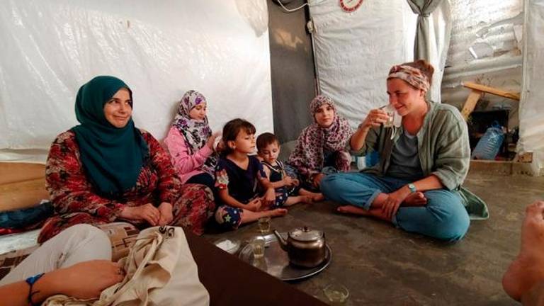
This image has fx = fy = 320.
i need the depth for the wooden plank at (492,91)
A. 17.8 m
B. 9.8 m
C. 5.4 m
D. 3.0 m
D
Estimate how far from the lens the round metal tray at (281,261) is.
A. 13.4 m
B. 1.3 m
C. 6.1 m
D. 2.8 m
B
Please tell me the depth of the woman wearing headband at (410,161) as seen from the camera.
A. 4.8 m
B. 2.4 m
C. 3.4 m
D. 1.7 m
D
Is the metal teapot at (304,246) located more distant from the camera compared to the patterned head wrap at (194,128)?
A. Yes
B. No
B
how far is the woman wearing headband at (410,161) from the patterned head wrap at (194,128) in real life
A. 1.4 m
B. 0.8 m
A
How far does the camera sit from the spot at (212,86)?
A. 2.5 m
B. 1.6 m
A
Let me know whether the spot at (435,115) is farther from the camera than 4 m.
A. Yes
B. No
B
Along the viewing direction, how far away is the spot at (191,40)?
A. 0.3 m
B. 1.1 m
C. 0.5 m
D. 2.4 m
D
